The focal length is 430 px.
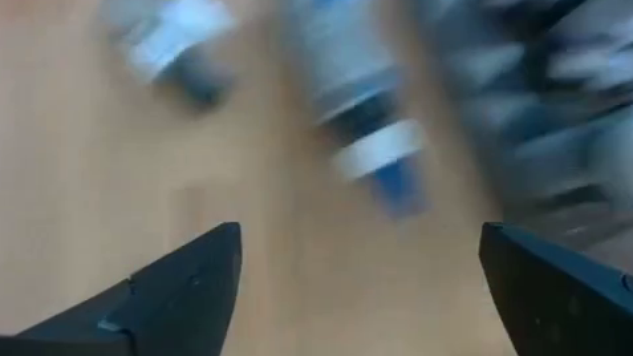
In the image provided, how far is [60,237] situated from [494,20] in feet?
0.757

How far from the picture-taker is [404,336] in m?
0.204

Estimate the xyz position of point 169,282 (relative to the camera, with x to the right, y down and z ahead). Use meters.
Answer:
(-0.024, 0.017, 0.073)

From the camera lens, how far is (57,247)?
190 millimetres

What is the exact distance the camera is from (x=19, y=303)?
18.4 centimetres

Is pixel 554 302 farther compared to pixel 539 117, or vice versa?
pixel 539 117

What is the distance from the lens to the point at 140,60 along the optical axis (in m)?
0.202

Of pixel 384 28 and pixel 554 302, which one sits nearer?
pixel 554 302

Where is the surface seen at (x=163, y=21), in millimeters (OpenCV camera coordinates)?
(-71, -73, 203)

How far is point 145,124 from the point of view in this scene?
20.3 cm

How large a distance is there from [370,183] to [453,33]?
0.303 ft

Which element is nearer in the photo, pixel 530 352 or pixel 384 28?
pixel 530 352

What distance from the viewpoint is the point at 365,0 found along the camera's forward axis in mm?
229

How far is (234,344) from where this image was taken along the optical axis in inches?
7.60

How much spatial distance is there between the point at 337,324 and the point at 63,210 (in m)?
0.133

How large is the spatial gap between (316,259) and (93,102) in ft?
0.413

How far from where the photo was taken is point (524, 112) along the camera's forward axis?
0.205m

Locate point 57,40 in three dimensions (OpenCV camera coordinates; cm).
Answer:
(-12.1, -6.4, 20.4)

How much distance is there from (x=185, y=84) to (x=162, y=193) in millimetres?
53

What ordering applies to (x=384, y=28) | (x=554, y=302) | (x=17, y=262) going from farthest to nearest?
(x=384, y=28) > (x=17, y=262) > (x=554, y=302)

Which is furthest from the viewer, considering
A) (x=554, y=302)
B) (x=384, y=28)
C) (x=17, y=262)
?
(x=384, y=28)

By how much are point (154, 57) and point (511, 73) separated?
6.77 inches

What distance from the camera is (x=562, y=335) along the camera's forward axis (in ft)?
0.260
